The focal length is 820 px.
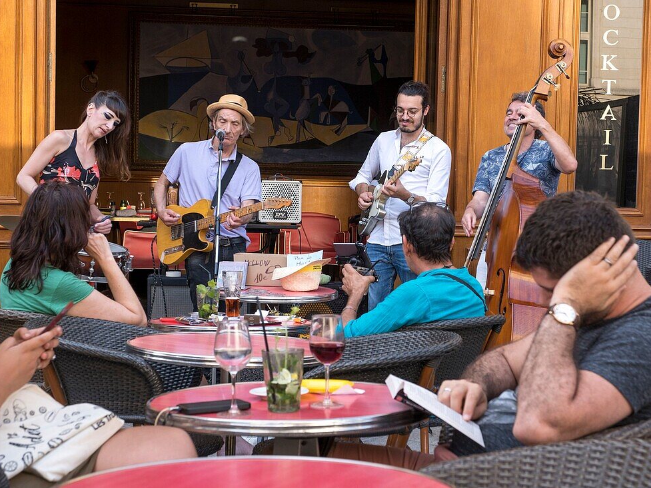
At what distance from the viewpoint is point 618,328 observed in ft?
5.54

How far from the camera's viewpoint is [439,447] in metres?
2.02

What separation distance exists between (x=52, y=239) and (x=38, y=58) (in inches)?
123

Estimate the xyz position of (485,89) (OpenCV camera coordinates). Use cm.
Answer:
(117, -113, 599)

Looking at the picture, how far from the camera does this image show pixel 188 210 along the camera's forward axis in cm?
542

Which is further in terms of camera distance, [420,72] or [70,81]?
[70,81]

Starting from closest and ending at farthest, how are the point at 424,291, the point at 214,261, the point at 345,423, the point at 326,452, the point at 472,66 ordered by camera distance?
the point at 345,423
the point at 326,452
the point at 424,291
the point at 214,261
the point at 472,66

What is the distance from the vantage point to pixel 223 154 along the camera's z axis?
5.35 m

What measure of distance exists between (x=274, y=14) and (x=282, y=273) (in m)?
7.49

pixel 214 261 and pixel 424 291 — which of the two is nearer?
pixel 424 291

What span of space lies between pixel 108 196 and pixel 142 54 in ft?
6.48

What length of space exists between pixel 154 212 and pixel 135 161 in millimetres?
1360

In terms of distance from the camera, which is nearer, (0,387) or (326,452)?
(0,387)

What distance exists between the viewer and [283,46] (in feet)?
36.7

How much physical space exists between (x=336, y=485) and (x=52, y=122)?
5.06 metres

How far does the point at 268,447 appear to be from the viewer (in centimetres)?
242

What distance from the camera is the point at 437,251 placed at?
3116mm

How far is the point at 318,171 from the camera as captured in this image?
11281 millimetres

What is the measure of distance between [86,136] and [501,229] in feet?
8.46

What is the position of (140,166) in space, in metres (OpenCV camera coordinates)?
(-2.50, -1.06, 11.09)

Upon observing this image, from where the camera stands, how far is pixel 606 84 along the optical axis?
242 inches

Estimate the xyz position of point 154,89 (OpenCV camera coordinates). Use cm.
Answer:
(-233, -210, 1114)

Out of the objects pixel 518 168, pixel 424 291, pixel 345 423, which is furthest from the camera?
pixel 518 168
